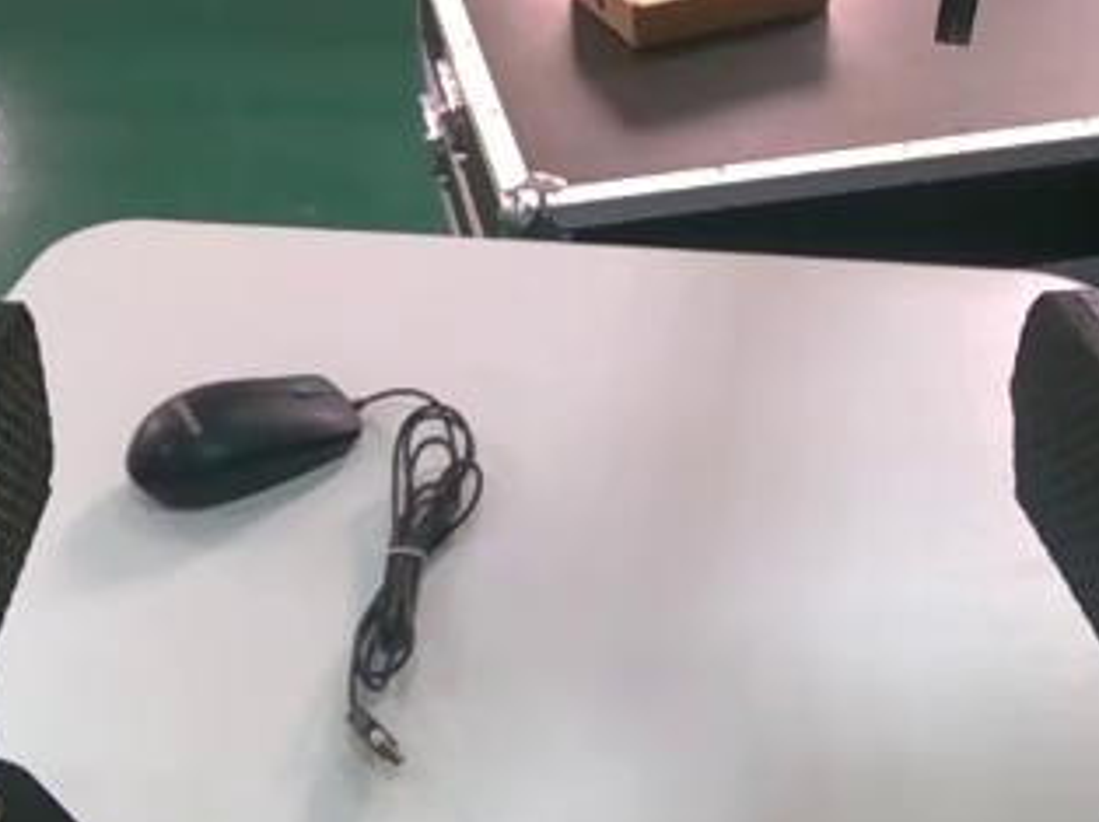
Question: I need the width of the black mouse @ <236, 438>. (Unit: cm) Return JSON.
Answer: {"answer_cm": 5.3}

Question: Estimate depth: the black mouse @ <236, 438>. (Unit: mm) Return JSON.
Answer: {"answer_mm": 687}

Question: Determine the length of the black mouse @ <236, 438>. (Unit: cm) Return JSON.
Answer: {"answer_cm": 10.7}

